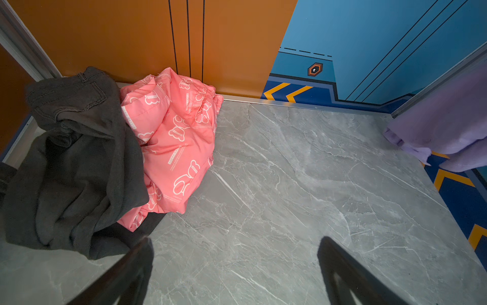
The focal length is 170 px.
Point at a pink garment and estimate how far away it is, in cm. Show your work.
Position in the image: (171, 106)
Opposite edges: (169, 211), (172, 70)
Apparent size = sqrt((172 - 169)^2 + (211 - 70)^2) = 141 px
True size ≈ 33.7 cm
Depth = focal length * true size / apparent size = 170 * 33.7 / 141 = 40.6 cm
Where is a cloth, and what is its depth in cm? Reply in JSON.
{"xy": [76, 184], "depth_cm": 27.1}
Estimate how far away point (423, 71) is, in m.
0.555
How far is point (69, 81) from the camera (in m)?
0.427
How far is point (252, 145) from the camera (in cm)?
47.9
